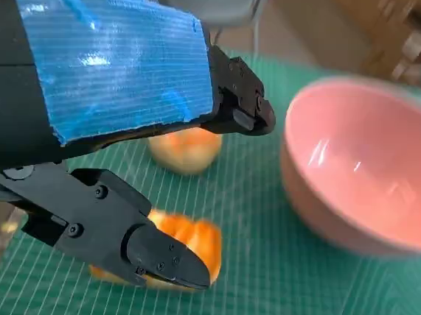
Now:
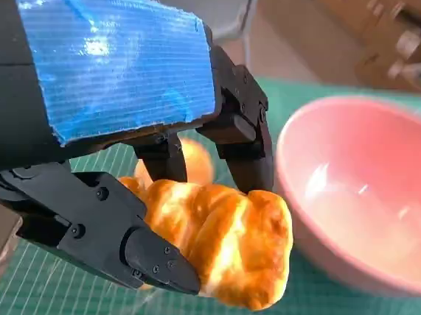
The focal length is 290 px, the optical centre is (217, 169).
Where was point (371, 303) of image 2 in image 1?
[356, 267]
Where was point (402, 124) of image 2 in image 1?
[399, 109]
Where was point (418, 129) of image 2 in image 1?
[413, 116]
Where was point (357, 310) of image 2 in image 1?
[343, 272]
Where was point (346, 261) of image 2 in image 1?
[339, 219]
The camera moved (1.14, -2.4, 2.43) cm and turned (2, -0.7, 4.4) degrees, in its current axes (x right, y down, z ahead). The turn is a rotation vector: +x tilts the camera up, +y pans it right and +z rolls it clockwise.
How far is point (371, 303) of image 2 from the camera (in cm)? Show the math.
Match in image 1: (356, 267)
Lens distortion: small
With the camera's turn undone = (356, 267) rotated by (-2, 0.7, -4.4) degrees = (370, 268)
Shift in y = 268 - 303 = -35 px
Pixels from centre = 268 - 169 = 99 px
Depth = (focal length * move down - pixels from centre * move ahead) / shift = (290 * (-2.4) - 99 * 2.43) / (-35) = (-696 - 240.57) / (-35) = -936.57 / (-35) = 26.8 cm
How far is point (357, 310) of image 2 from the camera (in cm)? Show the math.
Match in image 1: (343, 272)
Lens distortion: small
With the camera's turn undone = (343, 272) rotated by (-2, 0.7, -4.4) degrees = (357, 274)
Shift in y = 274 - 310 = -36 px
Pixels from centre = 274 - 169 = 105 px
Depth = (focal length * move down - pixels from centre * move ahead) / shift = (290 * (-2.4) - 105 * 2.43) / (-36) = (-696 - 255.15) / (-36) = -951.15 / (-36) = 26.4 cm
